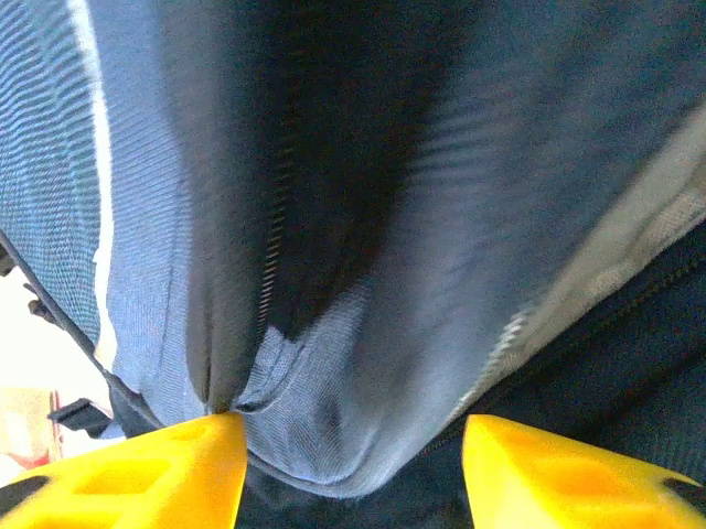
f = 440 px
1. How far away does pixel x=264, y=388 sit from the point where this was shot? Reply in plain English.
The camera sees pixel x=264, y=388 at a depth of 107 millimeters.
2. Depth of pixel x=281, y=409 from the viewer? Reply in plain English.
The distance from the camera to pixel x=281, y=409 comes out to 109 millimeters.
3. Tell me how far into the scene pixel x=301, y=358 sits, measured from the camera. Reply in plain English.
From the viewpoint of this photo, pixel x=301, y=358 is 102 millimeters away.
